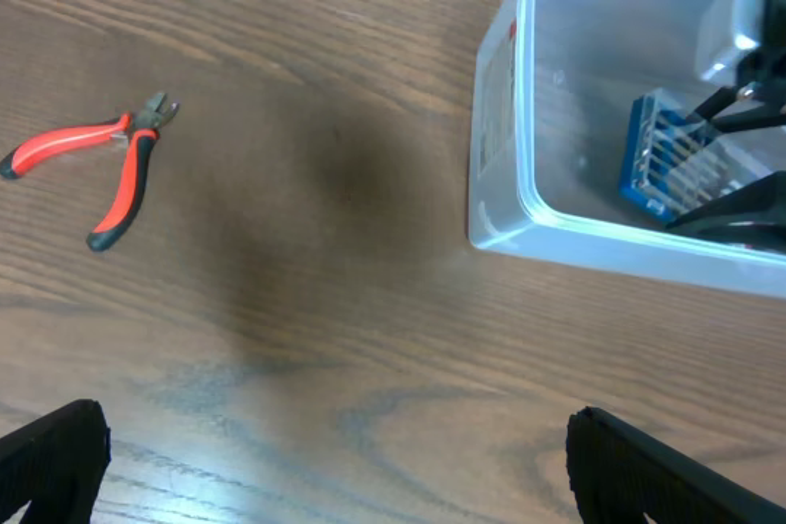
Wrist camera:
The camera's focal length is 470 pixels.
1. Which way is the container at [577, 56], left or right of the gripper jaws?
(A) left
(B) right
(B) right
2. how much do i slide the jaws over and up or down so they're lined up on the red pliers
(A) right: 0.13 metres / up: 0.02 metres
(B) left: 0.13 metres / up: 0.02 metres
(B) left: 0.13 metres / up: 0.02 metres
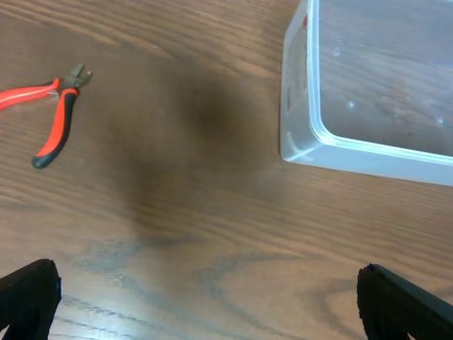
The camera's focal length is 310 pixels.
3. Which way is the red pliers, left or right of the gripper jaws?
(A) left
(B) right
(A) left
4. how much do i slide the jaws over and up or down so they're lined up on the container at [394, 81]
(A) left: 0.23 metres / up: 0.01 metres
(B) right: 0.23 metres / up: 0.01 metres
(B) right: 0.23 metres / up: 0.01 metres
